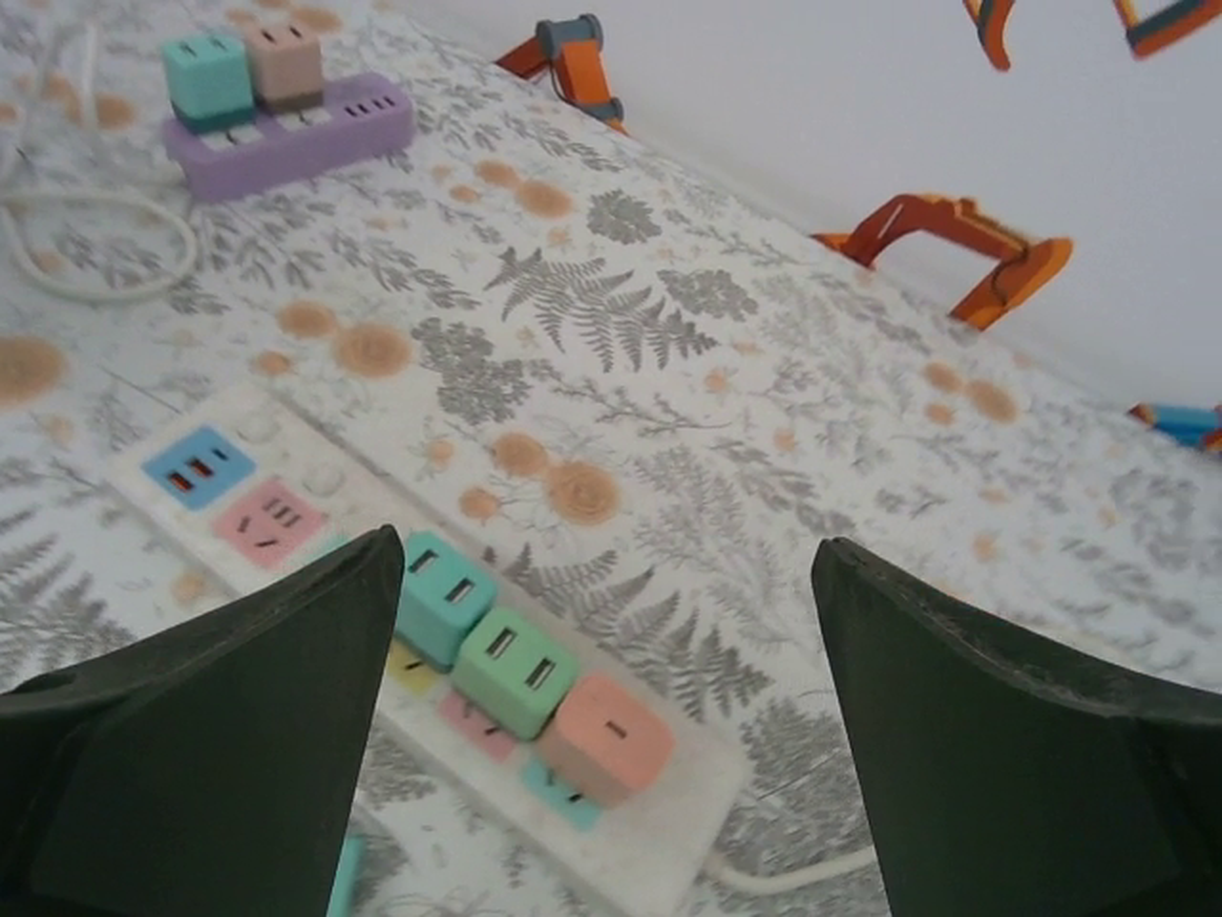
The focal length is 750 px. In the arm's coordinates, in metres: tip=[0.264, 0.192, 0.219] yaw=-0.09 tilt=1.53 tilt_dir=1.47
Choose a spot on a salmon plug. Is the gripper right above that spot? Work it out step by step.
Salmon plug: at (608, 734)
Going straight down, the gripper lands at: (509, 786)
Offset right in the picture ≈ 0.029 m
Offset up in the picture ≈ 0.010 m
Picture right, in the arm's axes = (cos(yaw), sin(yaw)) = (cos(-0.09), sin(-0.09)) = (0.996, -0.090)
Picture up, in the arm's axes = (-sin(yaw), cos(yaw)) = (0.090, 0.996)
Move = offset right · picture right + offset up · picture up = 0.029 · (0.996, -0.090) + 0.010 · (0.090, 0.996) = (0.030, 0.007) m
Target = tip + move = (0.264, 0.192) + (0.030, 0.007) = (0.294, 0.199) m
Length of the move = √(0.030² + 0.007²) = 0.031 m
Lined up (within 0.02 m)? 0.031 ≥ 0.02, so no
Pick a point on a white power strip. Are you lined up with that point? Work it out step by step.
White power strip: at (316, 470)
Going straight down, the gripper lands at: (509, 786)
Offset right in the picture ≈ -0.102 m
Offset up in the picture ≈ 0.129 m
Picture right, in the arm's axes = (cos(yaw), sin(yaw)) = (cos(-0.09), sin(-0.09)) = (0.996, -0.090)
Picture up, in the arm's axes = (-sin(yaw), cos(yaw)) = (0.090, 0.996)
Move = offset right · picture right + offset up · picture up = -0.102 · (0.996, -0.090) + 0.129 · (0.090, 0.996) = (-0.090, 0.138) m
Target = tip + move = (0.264, 0.192) + (-0.090, 0.138) = (0.174, 0.330) m
Length of the move = √((-0.090)² + 0.138²) = 0.165 m
Lined up (within 0.02 m)? 0.165 ≥ 0.02, so no
